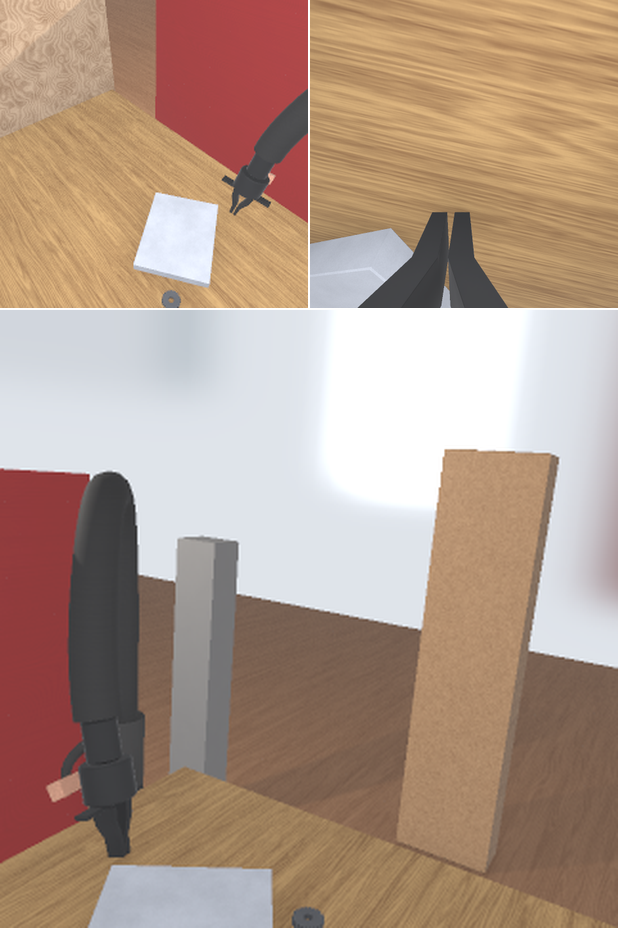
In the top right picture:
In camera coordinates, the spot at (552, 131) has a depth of 70 millimetres.
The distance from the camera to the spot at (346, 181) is 100 millimetres.
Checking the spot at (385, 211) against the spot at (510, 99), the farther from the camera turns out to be the spot at (385, 211).
